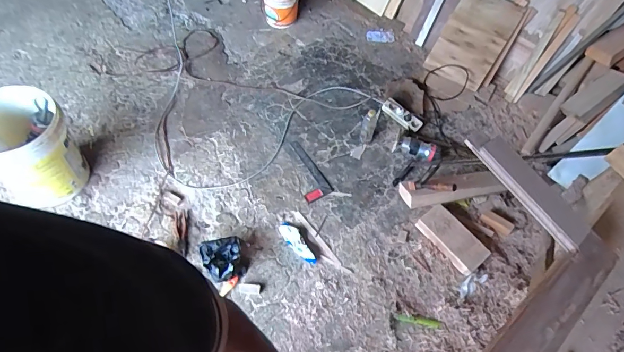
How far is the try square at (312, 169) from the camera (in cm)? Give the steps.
Opposite edges: (290, 142), (325, 195)
Real size: about 27.4 cm
Size in pixels = sqrt((325 - 290)^2 + (195 - 142)^2) = 64 px
Focal length: about 380 px
Distance from the camera = focal length * real size / size in pixels = 380 * 27.4 / 64 = 162.7 cm
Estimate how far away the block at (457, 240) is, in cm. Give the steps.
Opposite edges: (426, 211), (480, 265)
Real size: about 29.0 cm
Size in pixels = sqrt((480 - 426)^2 + (265 - 211)^2) = 76 px
Distance from the camera = focal length * real size / size in pixels = 380 * 29.0 / 76 = 145.0 cm
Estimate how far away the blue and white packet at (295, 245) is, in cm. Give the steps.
Opposite edges: (285, 221), (311, 264)
Real size: about 18.9 cm
Size in pixels = sqrt((311 - 285)^2 + (264 - 221)^2) = 50 px
Distance from the camera = focal length * real size / size in pixels = 380 * 18.9 / 50 = 143.6 cm
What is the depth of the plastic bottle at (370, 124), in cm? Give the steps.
Opposite edges: (372, 109), (363, 144)
Real size: about 15.7 cm
Size in pixels = sqrt((372 - 363)^2 + (144 - 109)^2) = 36 px
Distance from the camera = focal length * real size / size in pixels = 380 * 15.7 / 36 = 165.7 cm
